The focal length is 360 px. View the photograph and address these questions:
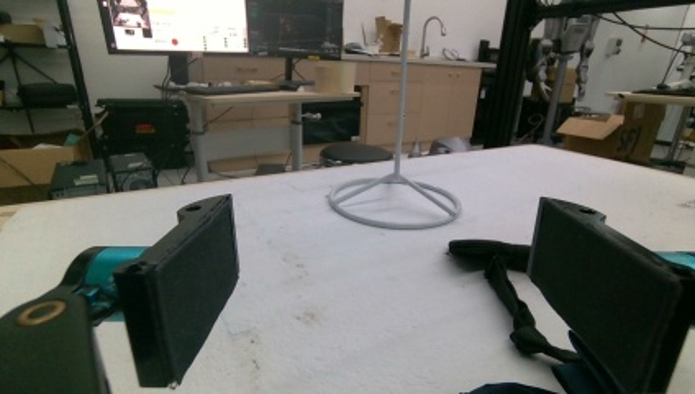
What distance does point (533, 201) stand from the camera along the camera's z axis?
39.8 centimetres

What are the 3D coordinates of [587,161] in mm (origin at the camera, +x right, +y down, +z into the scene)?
(400, -59, 589)

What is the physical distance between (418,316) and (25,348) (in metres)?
0.185

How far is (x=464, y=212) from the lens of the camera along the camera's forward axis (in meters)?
0.358

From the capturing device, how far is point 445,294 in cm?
22.6

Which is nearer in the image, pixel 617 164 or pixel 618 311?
pixel 618 311

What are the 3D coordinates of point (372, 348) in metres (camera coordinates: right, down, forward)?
(0.013, 0.077, 0.181)

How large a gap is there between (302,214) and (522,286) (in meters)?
0.194

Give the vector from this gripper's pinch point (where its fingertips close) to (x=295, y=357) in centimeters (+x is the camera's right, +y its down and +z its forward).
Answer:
(-3.5, 7.1, 6.0)

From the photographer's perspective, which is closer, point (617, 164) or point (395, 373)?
point (395, 373)

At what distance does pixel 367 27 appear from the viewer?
2.919m

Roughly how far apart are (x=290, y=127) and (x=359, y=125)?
1.035 meters

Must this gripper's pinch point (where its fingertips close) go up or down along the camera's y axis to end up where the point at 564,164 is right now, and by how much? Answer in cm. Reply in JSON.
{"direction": "up", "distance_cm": 5.8}

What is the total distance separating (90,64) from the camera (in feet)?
7.924

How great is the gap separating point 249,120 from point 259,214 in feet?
8.134

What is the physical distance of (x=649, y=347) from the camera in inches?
2.44

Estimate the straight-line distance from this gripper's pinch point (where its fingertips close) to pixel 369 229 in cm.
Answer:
20.2

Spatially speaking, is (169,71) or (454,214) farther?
(169,71)

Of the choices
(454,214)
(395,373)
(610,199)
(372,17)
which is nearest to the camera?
(395,373)

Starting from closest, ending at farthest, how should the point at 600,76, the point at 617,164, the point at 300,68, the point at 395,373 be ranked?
the point at 395,373, the point at 617,164, the point at 300,68, the point at 600,76

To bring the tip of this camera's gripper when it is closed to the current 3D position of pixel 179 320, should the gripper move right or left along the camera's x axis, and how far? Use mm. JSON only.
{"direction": "left", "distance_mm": 41}

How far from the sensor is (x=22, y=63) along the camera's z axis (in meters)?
2.274

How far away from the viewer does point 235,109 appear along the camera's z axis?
102.82 inches

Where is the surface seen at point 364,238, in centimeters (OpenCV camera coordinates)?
(1.4, 3.5, 29.5)

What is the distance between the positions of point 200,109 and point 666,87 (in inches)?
88.73

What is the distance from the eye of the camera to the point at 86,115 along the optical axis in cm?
205.3

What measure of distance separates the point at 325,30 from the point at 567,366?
200.6 cm
